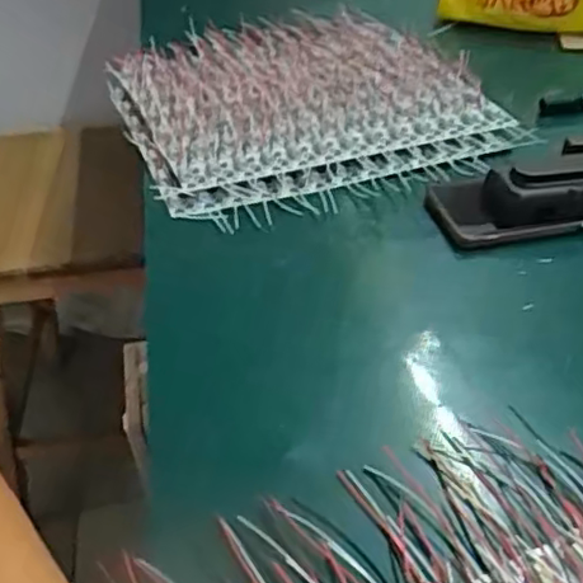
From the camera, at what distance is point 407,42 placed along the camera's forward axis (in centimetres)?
75.1

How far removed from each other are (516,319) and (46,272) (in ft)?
2.041

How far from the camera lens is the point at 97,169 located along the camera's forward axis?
1252 millimetres

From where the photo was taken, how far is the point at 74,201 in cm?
135.0

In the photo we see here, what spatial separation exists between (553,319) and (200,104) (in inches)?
14.24

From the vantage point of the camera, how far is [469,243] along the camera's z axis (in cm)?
52.1

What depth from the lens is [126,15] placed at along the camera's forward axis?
125.5cm

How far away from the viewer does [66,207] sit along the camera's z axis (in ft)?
4.511

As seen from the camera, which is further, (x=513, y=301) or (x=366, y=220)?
(x=366, y=220)

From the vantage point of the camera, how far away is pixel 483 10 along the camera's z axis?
0.802 metres

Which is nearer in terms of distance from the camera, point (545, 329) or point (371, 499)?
point (371, 499)

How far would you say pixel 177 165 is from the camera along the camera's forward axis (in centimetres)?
59.4

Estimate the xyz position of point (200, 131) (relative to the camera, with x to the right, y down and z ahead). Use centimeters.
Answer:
(-7.5, -13.0, 63.1)

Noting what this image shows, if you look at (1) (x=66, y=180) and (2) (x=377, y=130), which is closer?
(2) (x=377, y=130)

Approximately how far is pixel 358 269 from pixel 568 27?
0.449m

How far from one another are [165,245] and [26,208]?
984mm

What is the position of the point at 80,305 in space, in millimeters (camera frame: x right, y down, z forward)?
(-396, 29, 1417)

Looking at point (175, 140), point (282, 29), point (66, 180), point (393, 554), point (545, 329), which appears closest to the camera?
point (393, 554)

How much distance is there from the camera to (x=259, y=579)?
0.317m

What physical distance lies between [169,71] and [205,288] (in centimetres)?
27.9

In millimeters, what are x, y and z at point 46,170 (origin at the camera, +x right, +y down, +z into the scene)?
(-436, -212, 1370)

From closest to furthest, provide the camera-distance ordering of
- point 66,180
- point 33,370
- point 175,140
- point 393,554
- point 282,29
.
point 393,554 → point 175,140 → point 282,29 → point 66,180 → point 33,370

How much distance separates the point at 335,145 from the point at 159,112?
16.4 centimetres
